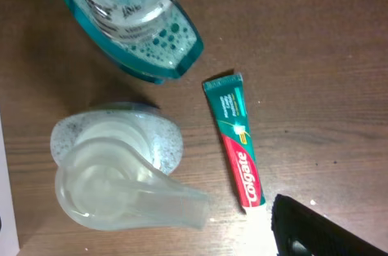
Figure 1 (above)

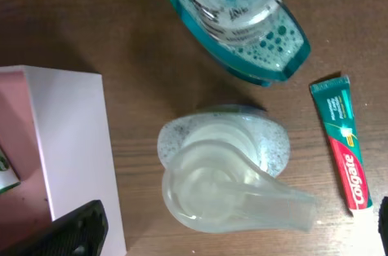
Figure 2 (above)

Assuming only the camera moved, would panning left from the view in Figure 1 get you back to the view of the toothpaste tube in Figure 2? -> yes
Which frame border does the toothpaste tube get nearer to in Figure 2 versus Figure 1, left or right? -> right
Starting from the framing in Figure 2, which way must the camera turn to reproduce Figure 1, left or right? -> right
